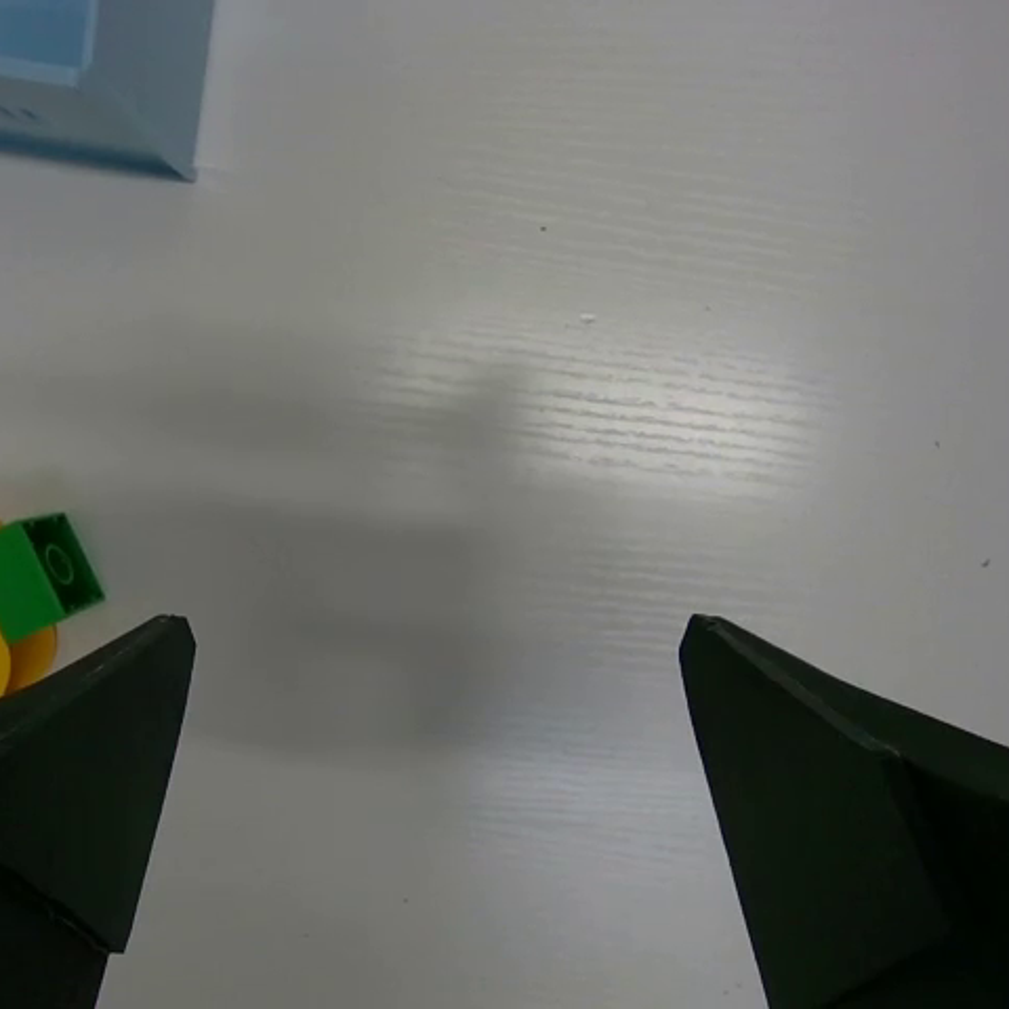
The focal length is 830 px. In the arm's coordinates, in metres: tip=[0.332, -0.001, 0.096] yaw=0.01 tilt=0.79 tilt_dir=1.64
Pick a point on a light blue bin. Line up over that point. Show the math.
Light blue bin: at (95, 83)
Spot straight below the gripper: (460, 560)
Gap right in the image ≈ -0.079 m
Gap up in the image ≈ 0.118 m
Image right, in the arm's axes = (cos(yaw), sin(yaw)) = (cos(0.01), sin(0.01)) = (1.000, 0.010)
Image up, in the arm's axes = (-sin(yaw), cos(yaw)) = (-0.010, 1.000)
Move = gap right × image right + gap up × image up = -0.079 × (1.000, 0.010) + 0.118 × (-0.010, 1.000) = (-0.080, 0.117) m
New position = tip + move = (0.332, -0.001) + (-0.080, 0.117) = (0.252, 0.116) m
Length of the move = √((-0.080)² + 0.117²) = 0.142 m
Lined up before moving (within 0.02 m)? 0.142 ≥ 0.02, so no
